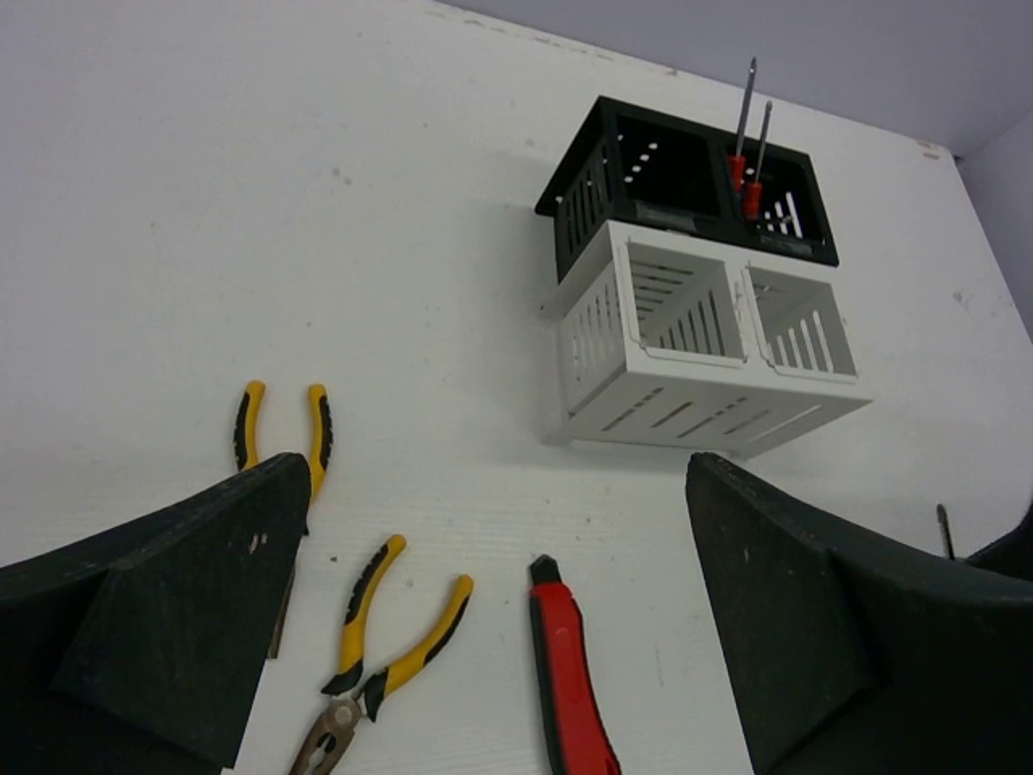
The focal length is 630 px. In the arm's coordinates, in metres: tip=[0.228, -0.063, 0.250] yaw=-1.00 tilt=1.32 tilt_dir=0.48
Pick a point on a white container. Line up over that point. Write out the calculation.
White container: pixel (648, 359)
Going straight down, the gripper lands at: (368, 590)
Gap right in the picture ≈ 0.131 m
Gap up in the picture ≈ 0.119 m
Picture right, in the arm's axes = (cos(yaw), sin(yaw)) = (cos(-1.00), sin(-1.00)) = (0.540, -0.841)
Picture up, in the arm's axes = (-sin(yaw), cos(yaw)) = (0.841, 0.540)
Move = gap right × picture right + gap up × picture up = 0.131 × (0.540, -0.841) + 0.119 × (0.841, 0.540) = (0.171, -0.046) m
Goal = tip + move = (0.228, -0.063) + (0.171, -0.046) = (0.399, -0.109) m
Length of the move = √(0.171² + (-0.046)²) = 0.177 m
Lined up before the move (within 0.02 m)? 0.177 ≥ 0.02, so no
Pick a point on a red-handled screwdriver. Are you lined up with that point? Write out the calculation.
Red-handled screwdriver: pixel (751, 202)
Going straight down, the gripper lands at: (368, 590)
Gap right in the picture ≈ 0.236 m
Gap up in the picture ≈ 0.269 m
Picture right, in the arm's axes = (cos(yaw), sin(yaw)) = (cos(-1.00), sin(-1.00)) = (0.540, -0.841)
Picture up, in the arm's axes = (-sin(yaw), cos(yaw)) = (0.841, 0.540)
Move = gap right × picture right + gap up × picture up = 0.236 × (0.540, -0.841) + 0.269 × (0.841, 0.540) = (0.354, -0.053) m
Goal = tip + move = (0.228, -0.063) + (0.354, -0.053) = (0.582, -0.116) m
Length of the move = √(0.354² + (-0.053)²) = 0.358 m
Lined up (within 0.02 m)? 0.358 ≥ 0.02, so no
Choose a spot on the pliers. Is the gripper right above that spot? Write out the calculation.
Pliers: pixel (331, 733)
Going straight down, the gripper lands at: (368, 590)
Gap right in the picture ≈ -0.012 m
Gap up in the picture ≈ -0.076 m
Picture right, in the arm's axes = (cos(yaw), sin(yaw)) = (cos(-1.00), sin(-1.00)) = (0.540, -0.841)
Picture up, in the arm's axes = (-sin(yaw), cos(yaw)) = (0.841, 0.540)
Move = gap right × picture right + gap up × picture up = -0.012 × (0.540, -0.841) + (-0.076) × (0.841, 0.540) = (-0.070, -0.031) m
Goal = tip + move = (0.228, -0.063) + (-0.070, -0.031) = (0.158, -0.094) m
Length of the move = √((-0.070)² + (-0.031)²) = 0.077 m
Lined up (within 0.02 m)? 0.077 ≥ 0.02, so no
